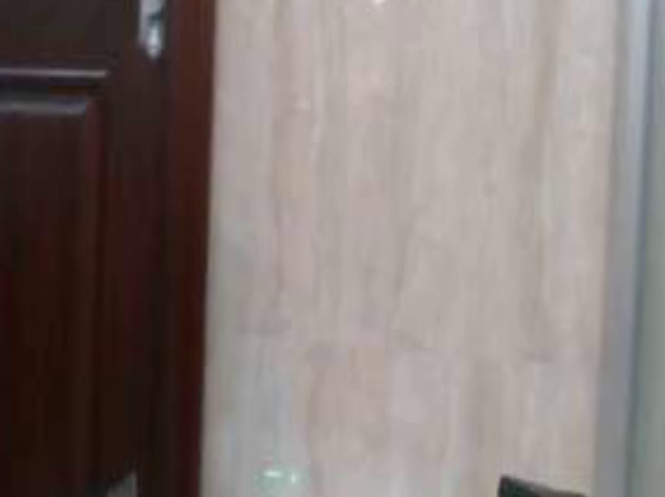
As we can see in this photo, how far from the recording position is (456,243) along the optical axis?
3.218ft

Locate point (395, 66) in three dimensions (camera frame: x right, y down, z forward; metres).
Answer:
(0.081, -0.175, 0.985)

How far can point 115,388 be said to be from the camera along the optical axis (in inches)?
44.46

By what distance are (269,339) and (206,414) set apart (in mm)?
115

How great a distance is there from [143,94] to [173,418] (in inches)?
14.36

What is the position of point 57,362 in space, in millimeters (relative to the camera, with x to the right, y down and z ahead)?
(-418, 130, 1136)

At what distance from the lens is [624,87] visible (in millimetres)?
939

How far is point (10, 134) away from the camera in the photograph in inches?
44.50

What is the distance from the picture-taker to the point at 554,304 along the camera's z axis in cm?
97.1

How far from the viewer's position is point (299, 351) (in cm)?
100.1

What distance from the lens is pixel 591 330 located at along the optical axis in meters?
0.964

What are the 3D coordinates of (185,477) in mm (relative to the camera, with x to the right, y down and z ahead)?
(-195, 227, 1002)

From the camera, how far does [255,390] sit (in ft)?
3.305

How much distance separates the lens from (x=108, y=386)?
113.1 centimetres

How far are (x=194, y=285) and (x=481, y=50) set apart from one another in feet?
1.417

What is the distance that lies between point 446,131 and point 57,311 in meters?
0.611

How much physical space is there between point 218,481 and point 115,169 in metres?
0.380
